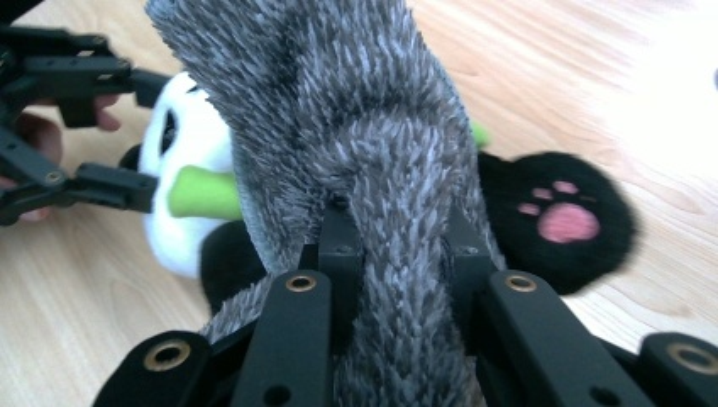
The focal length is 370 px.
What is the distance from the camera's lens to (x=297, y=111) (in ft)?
0.299

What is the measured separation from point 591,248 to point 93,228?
1.005 ft

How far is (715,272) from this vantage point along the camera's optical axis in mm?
203

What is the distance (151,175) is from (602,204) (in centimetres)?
19.0

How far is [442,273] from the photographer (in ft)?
0.252

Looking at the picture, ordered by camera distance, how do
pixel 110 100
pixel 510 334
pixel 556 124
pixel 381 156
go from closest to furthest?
pixel 510 334
pixel 381 156
pixel 110 100
pixel 556 124

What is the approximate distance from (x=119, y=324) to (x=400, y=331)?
0.775 ft

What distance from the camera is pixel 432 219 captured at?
3.13 inches

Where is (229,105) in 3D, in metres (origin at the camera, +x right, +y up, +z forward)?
(-0.033, 0.025, 0.094)

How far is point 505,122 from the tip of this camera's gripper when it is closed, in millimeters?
182

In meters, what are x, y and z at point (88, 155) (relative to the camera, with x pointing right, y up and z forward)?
(-0.217, 0.039, 0.295)

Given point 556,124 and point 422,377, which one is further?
point 556,124

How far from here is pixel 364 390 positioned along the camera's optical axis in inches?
2.85

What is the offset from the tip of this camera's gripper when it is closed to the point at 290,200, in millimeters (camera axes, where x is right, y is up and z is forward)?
(-27, 7, -14)

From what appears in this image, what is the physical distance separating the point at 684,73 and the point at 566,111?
0.085m

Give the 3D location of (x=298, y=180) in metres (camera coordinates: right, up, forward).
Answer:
(-0.015, 0.006, 0.096)

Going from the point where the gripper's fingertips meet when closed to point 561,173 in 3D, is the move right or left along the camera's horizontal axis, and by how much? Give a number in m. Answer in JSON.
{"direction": "right", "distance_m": 0.059}

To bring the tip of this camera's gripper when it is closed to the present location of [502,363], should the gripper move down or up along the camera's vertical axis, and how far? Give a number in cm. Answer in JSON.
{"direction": "down", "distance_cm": 2.3}

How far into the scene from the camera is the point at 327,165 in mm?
88

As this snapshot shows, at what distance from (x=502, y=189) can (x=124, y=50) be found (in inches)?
14.48

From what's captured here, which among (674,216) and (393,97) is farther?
(674,216)

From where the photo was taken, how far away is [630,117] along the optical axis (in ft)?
0.802

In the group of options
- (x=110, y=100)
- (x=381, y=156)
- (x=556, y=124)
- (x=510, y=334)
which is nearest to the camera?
(x=510, y=334)

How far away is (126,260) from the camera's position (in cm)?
25.3

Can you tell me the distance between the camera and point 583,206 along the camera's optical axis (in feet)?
0.389

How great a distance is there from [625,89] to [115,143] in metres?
0.385

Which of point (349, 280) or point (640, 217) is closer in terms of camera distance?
point (349, 280)
